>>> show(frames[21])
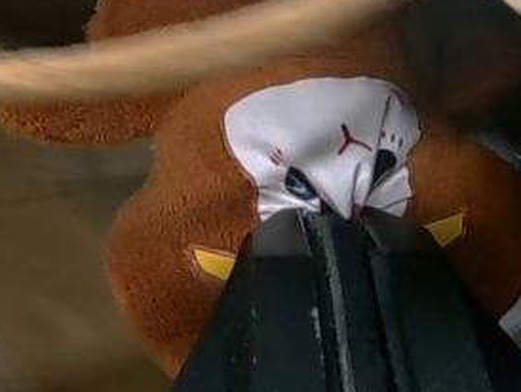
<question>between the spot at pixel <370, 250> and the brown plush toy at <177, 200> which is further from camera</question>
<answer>the brown plush toy at <177, 200></answer>
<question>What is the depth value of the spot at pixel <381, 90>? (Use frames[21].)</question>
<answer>10.4 cm</answer>
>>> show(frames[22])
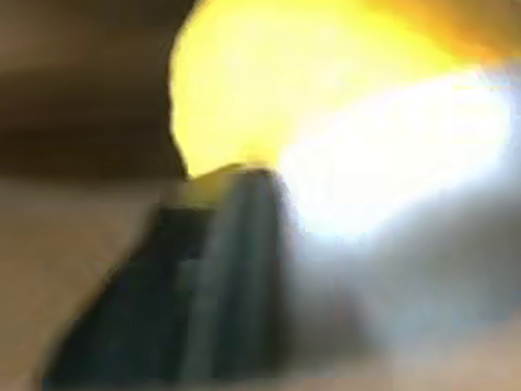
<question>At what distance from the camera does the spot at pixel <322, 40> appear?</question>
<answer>8.8 cm</answer>
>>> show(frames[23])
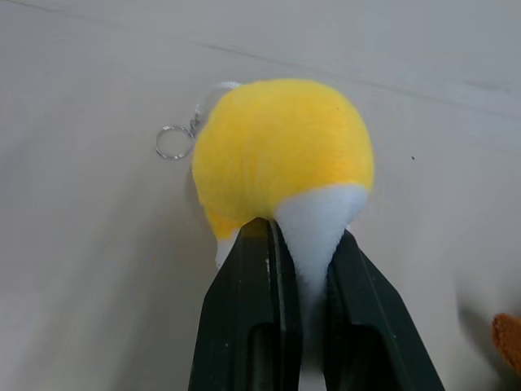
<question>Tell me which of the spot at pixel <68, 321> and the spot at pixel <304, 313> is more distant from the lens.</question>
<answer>the spot at pixel <68, 321></answer>
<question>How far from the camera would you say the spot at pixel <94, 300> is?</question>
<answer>10.4 cm</answer>
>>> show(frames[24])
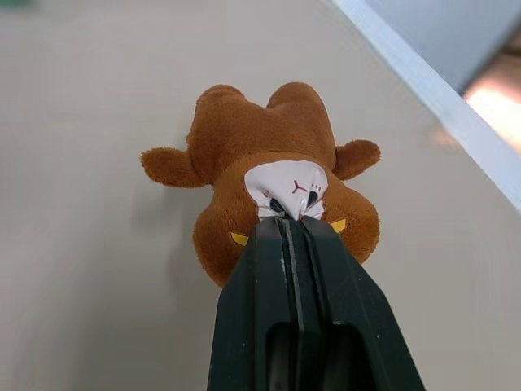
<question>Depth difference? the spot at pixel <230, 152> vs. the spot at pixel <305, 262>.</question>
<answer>6.1 cm</answer>
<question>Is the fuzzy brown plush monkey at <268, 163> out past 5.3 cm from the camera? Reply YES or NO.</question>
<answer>YES</answer>
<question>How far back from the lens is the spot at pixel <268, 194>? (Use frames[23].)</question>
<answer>7.6 cm</answer>
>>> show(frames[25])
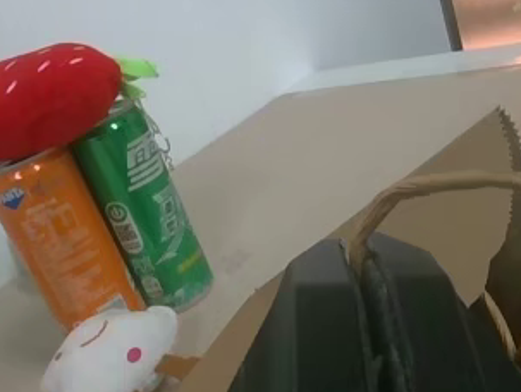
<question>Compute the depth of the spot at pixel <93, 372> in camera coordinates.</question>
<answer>37.9 cm</answer>
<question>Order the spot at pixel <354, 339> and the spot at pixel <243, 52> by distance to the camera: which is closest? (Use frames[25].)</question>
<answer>the spot at pixel <354, 339></answer>
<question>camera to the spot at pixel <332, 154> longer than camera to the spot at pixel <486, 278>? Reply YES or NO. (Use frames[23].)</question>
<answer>NO</answer>
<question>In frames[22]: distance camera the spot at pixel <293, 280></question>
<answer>7.9 cm</answer>
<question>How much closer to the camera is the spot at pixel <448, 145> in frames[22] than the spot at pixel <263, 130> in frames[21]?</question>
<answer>2.4 cm</answer>
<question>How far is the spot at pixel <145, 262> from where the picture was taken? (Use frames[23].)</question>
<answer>11.2 cm</answer>
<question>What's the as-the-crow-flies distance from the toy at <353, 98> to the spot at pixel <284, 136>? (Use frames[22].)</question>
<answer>1.0 cm</answer>
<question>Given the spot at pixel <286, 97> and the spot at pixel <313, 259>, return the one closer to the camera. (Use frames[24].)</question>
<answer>the spot at pixel <313, 259></answer>
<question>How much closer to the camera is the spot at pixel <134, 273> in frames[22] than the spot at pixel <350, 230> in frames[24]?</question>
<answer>4.2 cm</answer>
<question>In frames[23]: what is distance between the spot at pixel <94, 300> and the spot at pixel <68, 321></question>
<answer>0.9 cm</answer>
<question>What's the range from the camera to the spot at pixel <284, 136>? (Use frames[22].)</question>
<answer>8.8 cm</answer>
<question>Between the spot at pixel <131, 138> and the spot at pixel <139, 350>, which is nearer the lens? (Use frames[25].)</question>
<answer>the spot at pixel <139, 350></answer>
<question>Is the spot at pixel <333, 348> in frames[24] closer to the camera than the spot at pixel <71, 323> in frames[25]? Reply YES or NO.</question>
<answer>YES</answer>
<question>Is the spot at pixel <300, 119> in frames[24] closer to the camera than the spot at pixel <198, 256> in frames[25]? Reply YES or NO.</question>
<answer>YES</answer>
